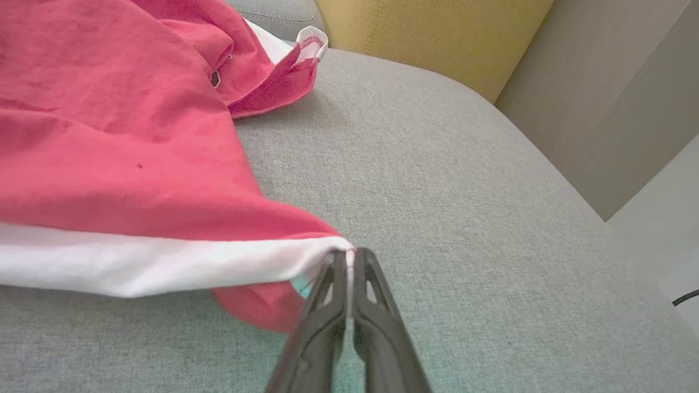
Question: The point at column 509, row 7 is further than the point at column 679, row 32 by how much, in cm?
Answer: 11.0

Question: Is the point at column 322, row 309 more than 14 cm from where the picture was taken?
Answer: no

Question: Measure the point at column 473, row 190 to the point at column 253, row 330, straight line. (Unit: cm)
Answer: 17.9

Question: For the point at column 473, row 190 and the point at column 286, row 28, whose distance to the camera is larger?
Answer: point at column 286, row 28

